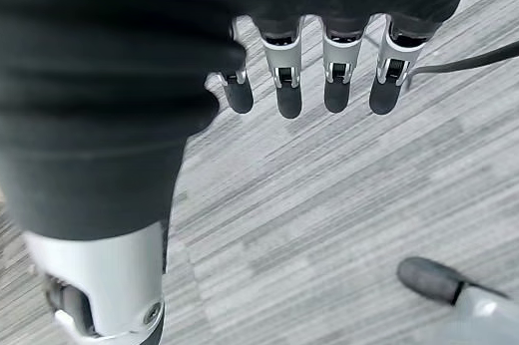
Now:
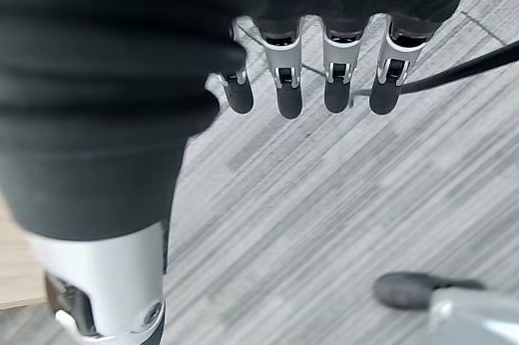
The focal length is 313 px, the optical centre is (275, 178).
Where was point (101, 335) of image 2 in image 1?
on the gripper
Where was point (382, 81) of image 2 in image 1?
on the gripper
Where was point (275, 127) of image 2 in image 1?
hidden
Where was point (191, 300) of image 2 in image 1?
[228, 243]
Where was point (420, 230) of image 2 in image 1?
[459, 231]
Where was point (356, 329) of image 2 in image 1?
[370, 307]
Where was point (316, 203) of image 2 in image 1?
[360, 183]
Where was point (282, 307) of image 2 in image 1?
[306, 269]
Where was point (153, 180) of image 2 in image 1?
on the gripper
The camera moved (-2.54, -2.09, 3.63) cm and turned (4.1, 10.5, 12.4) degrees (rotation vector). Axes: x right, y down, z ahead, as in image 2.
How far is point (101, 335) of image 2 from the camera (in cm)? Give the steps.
Same point in image 1: it moves with the camera, so can't triangulate
Depth ≈ 7.7 cm
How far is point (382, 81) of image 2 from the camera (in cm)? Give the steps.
Same point in image 1: it moves with the camera, so can't triangulate
Depth ≈ 15.8 cm
